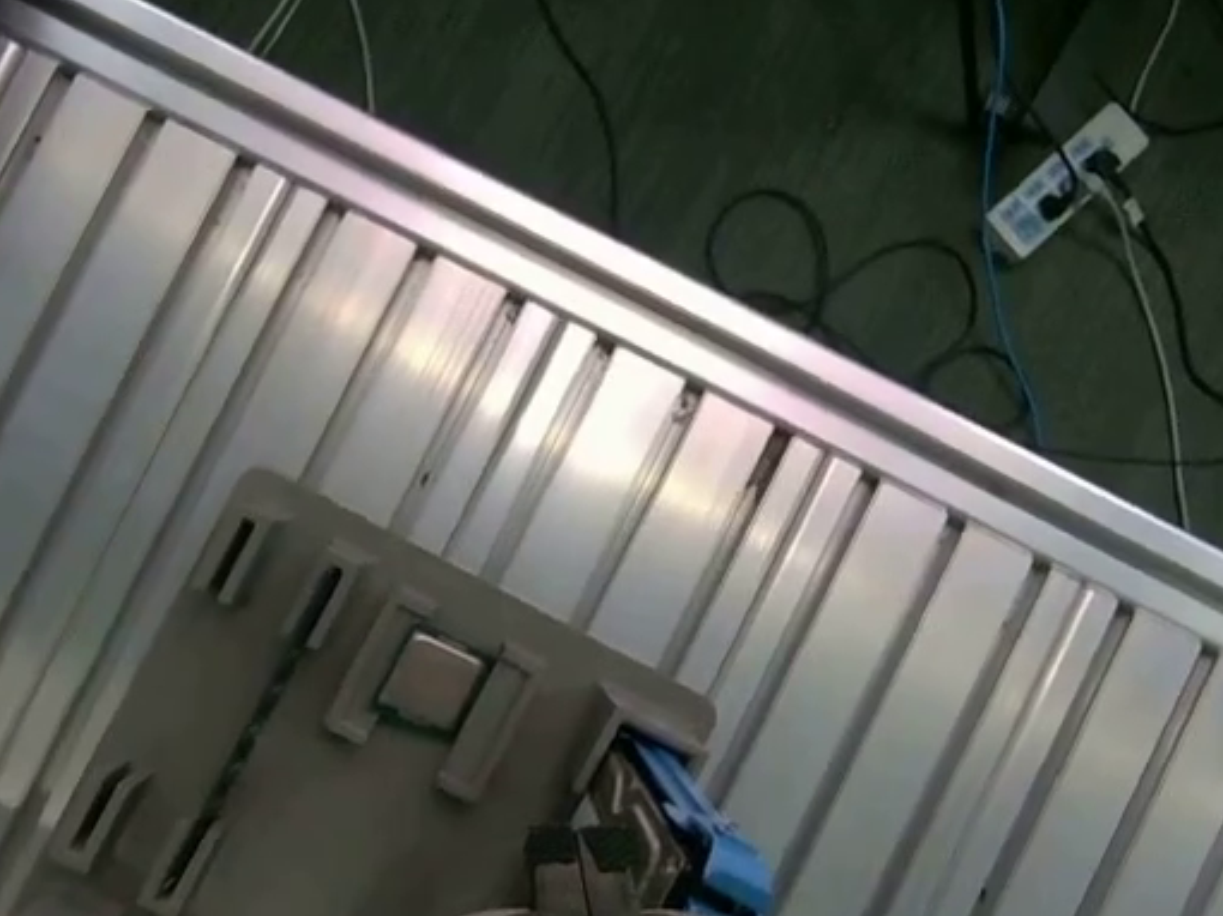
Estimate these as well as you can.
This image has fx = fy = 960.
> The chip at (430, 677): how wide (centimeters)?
Around 3.1 centimeters, I'd say.
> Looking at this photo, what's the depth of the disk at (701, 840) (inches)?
I'd estimate 9.0 inches.
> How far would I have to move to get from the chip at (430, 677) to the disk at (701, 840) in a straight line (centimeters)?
The distance is about 15.1 centimeters.
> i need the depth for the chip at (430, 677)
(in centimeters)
Close to 35.8 centimeters.
